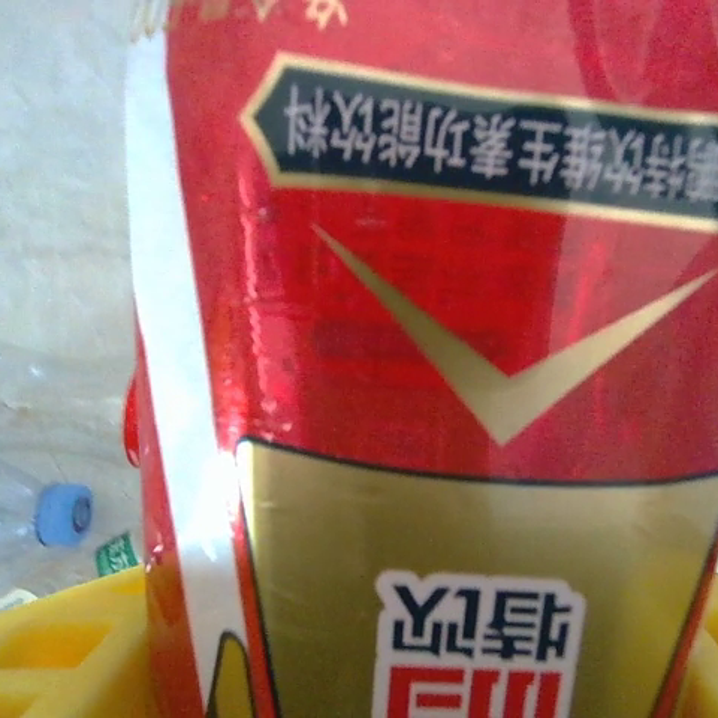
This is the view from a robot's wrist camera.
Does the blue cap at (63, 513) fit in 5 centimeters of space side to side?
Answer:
yes
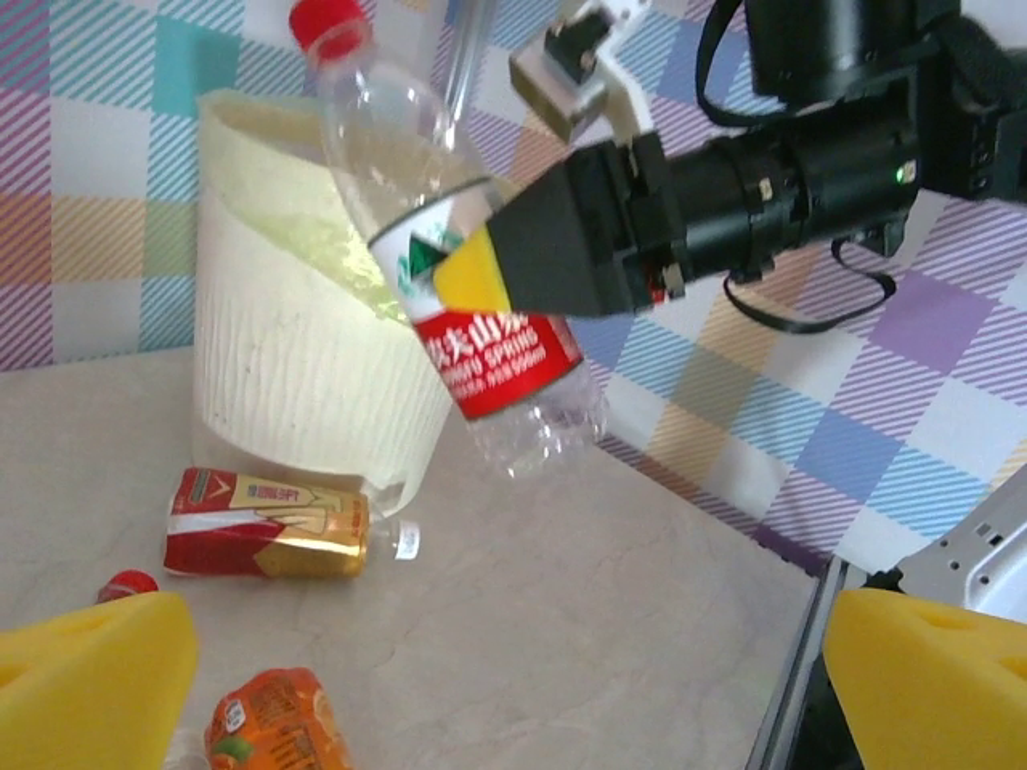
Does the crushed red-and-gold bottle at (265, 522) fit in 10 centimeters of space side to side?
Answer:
yes
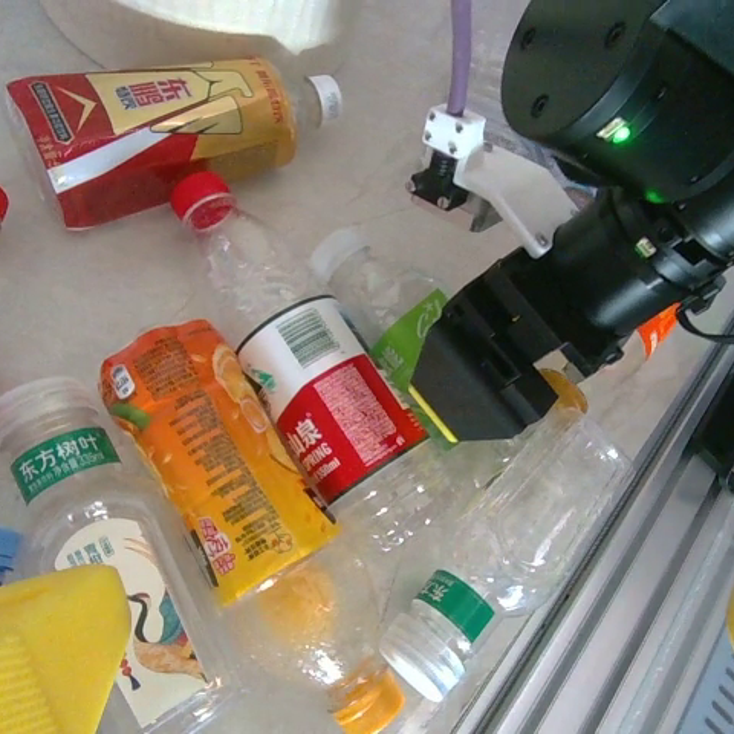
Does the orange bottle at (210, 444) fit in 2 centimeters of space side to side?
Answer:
no
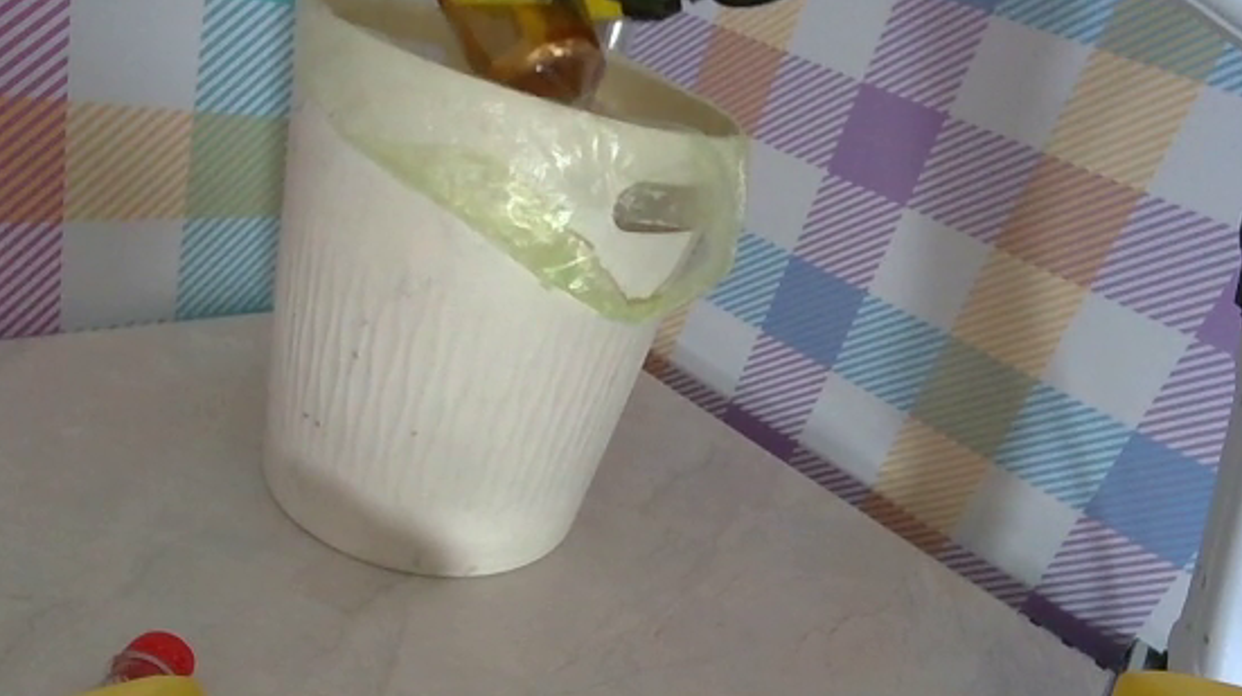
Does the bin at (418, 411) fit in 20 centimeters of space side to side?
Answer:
no
